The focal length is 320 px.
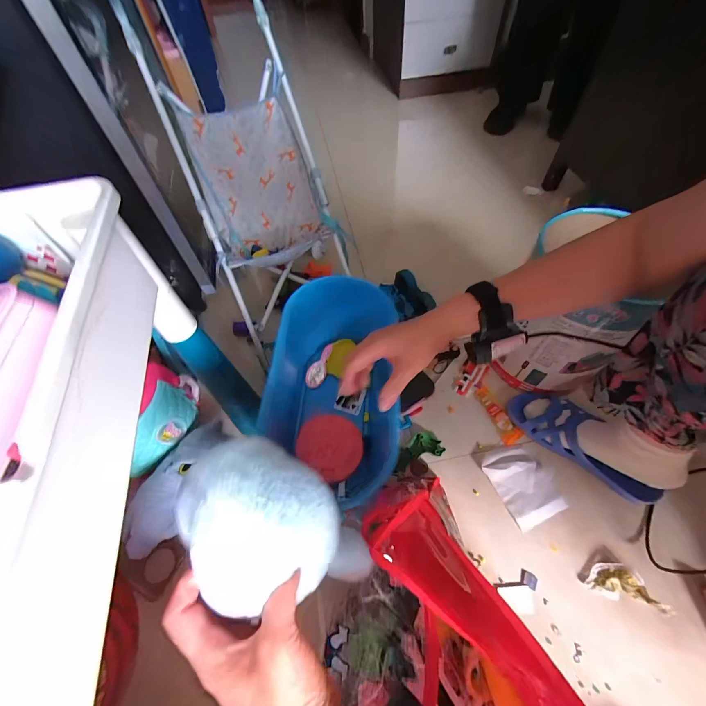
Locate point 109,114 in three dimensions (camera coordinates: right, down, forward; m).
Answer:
(-0.366, -0.357, 0.482)

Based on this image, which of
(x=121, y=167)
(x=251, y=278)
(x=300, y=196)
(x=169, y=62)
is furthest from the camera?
(x=169, y=62)

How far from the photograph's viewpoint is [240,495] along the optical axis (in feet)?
0.736

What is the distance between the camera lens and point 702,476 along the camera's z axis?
1.995 ft

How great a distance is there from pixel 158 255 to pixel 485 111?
6.366ft

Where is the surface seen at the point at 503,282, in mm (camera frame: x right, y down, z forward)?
(164, -77, 351)

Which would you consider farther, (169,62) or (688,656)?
(169,62)

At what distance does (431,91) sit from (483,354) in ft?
5.500

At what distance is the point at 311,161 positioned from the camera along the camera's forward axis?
0.637m

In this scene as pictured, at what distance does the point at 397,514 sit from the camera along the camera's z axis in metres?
0.310

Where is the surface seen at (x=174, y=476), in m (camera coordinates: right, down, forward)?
(-0.296, 0.205, 0.533)

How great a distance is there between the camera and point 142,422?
51.6cm

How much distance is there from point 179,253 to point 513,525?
0.836 m

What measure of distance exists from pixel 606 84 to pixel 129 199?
1212 millimetres

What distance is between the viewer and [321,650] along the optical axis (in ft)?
1.390

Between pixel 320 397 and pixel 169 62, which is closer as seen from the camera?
pixel 320 397

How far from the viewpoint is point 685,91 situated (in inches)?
35.19

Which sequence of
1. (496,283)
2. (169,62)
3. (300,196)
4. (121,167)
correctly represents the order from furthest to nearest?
(169,62) > (300,196) > (121,167) > (496,283)

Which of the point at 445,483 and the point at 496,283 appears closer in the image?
the point at 496,283

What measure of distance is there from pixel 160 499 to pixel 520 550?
59.8cm

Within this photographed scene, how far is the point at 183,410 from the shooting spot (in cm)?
58.7

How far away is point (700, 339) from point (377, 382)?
471mm

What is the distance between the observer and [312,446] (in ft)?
1.926
